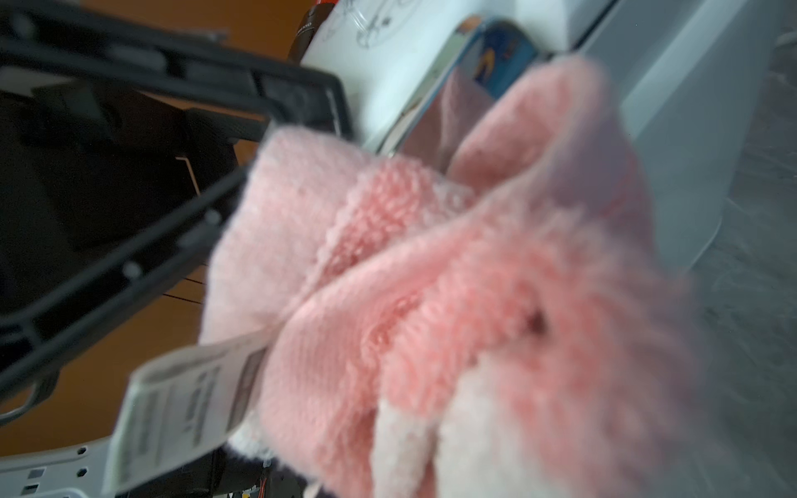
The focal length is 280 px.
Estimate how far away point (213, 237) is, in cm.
5.9
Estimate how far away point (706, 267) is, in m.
0.183
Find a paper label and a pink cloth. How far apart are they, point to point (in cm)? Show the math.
Paper label: pixel (192, 393), depth ~ 5.4 cm
Pink cloth: pixel (471, 313), depth ~ 4.8 cm
Difference in the image plane ~ 5.5 cm
Depth difference = 5.4 - 4.8 = 0.6 cm
Straight-line distance = sqrt(difference in the image plane**2 + depth difference**2) = sqrt(5.5**2 + 0.6**2) = 5.5 cm
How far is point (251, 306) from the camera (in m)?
0.061
